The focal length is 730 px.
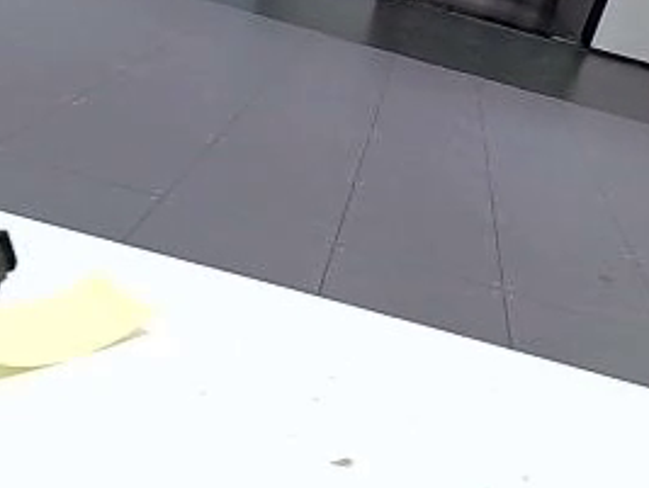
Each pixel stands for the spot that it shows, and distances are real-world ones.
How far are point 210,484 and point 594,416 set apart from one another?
0.739 ft

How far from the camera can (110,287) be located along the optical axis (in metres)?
0.44

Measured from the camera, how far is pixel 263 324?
438mm

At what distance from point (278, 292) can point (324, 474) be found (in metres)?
0.15

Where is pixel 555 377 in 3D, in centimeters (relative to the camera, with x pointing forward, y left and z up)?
(44.7, -14.4, -8.4)

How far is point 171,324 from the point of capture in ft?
1.38

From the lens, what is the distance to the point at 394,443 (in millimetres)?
370

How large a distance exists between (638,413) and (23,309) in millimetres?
353

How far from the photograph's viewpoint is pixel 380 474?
35.0 cm

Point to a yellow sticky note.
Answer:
(61, 324)

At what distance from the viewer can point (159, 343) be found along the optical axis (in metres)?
0.40

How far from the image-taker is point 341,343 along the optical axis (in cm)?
43.5

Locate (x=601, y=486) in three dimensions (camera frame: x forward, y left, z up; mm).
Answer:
(370, -144, -126)

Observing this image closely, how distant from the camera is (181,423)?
14.04 inches

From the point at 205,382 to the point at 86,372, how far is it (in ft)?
0.18
